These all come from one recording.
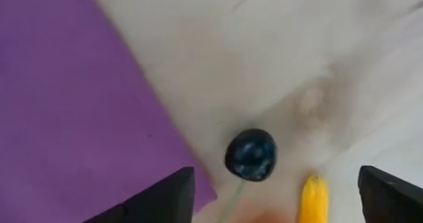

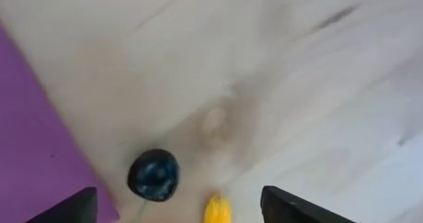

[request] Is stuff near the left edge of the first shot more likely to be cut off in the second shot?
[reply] Yes.
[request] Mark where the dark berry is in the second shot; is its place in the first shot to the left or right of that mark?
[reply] Right.
